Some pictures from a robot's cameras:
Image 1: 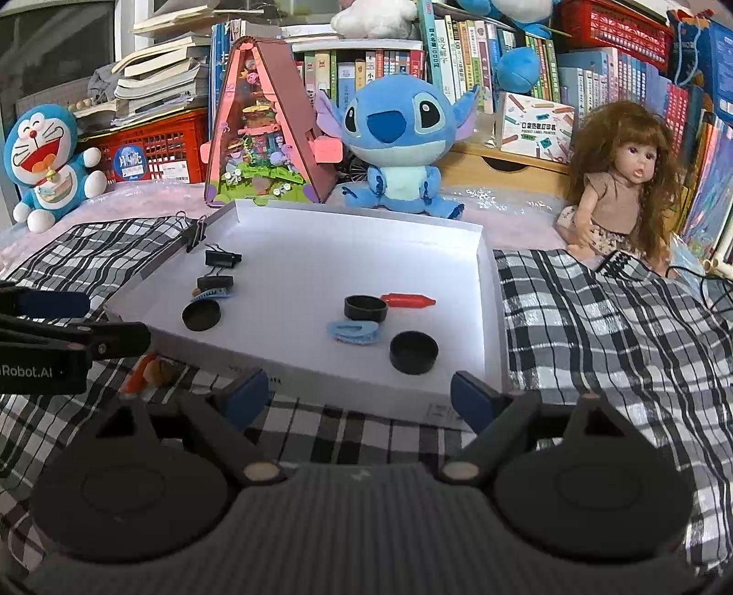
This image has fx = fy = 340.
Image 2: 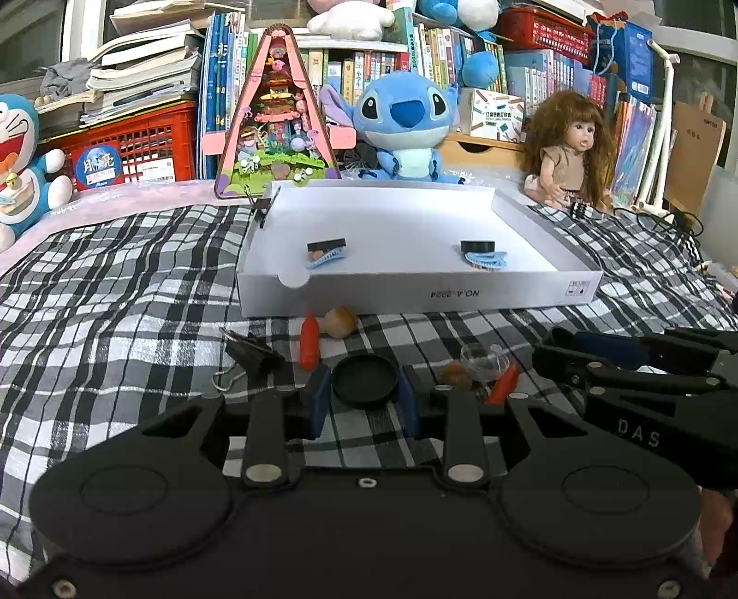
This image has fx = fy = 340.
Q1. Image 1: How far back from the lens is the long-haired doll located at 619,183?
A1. Approximately 351 mm.

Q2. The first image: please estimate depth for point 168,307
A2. That's 268 mm.

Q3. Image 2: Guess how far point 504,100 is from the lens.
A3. 546 mm or so.

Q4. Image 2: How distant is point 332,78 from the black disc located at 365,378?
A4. About 555 mm apart.

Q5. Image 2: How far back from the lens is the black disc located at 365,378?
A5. About 171 mm from the camera.

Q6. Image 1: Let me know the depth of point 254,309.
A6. It's 272 mm away.

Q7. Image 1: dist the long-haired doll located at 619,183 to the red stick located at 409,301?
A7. Somewhere around 355 mm.

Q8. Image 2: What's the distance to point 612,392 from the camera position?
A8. It's roughly 111 mm from the lens.

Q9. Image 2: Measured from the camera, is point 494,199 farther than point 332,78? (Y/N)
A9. N.

